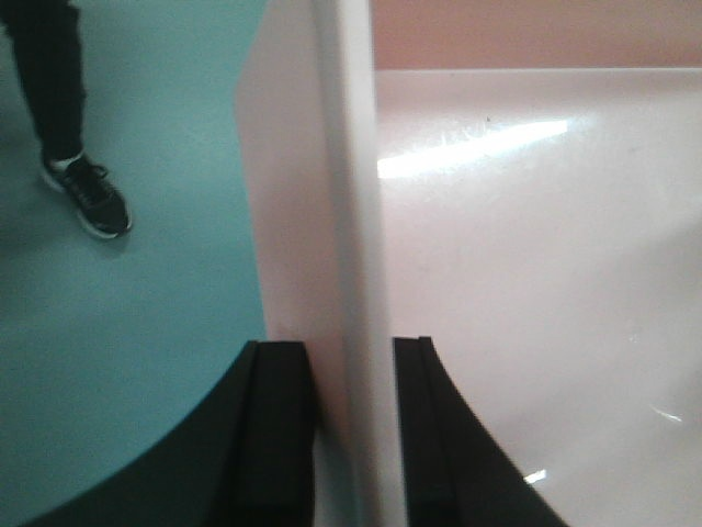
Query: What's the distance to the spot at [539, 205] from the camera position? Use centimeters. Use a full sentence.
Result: The depth of the spot at [539, 205] is 23.1 cm.
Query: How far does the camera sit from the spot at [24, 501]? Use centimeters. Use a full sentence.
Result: Along the camera's viewing axis, the spot at [24, 501] is 104.1 cm out.
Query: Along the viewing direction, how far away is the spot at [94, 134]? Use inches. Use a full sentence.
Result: The spot at [94, 134] appears at a camera distance of 50.4 in.
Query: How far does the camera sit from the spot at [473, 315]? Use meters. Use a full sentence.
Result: From where the picture was taken, the spot at [473, 315] is about 0.219 m away.
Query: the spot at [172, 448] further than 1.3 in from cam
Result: yes
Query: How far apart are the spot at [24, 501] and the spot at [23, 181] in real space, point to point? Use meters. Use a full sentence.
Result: Taking depth into account, the spot at [24, 501] and the spot at [23, 181] are 0.659 m apart.
